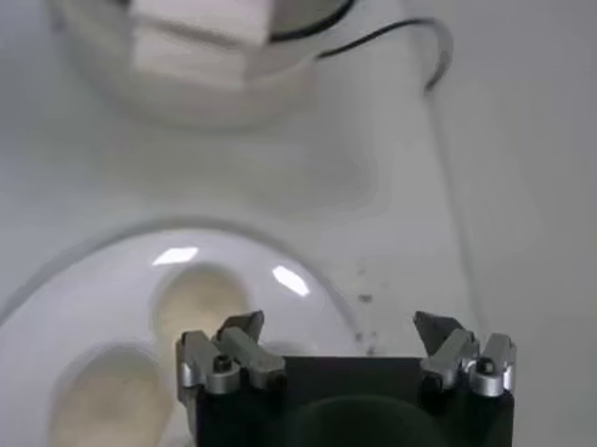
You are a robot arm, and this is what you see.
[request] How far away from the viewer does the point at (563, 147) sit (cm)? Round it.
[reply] 42 cm.
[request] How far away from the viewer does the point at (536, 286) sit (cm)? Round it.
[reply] 45 cm.
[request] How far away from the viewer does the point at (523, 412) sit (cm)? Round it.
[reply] 41 cm.
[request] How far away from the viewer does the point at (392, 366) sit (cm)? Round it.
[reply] 16 cm.
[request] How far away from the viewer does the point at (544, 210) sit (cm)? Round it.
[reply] 44 cm.
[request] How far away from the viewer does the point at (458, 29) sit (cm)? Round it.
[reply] 54 cm.
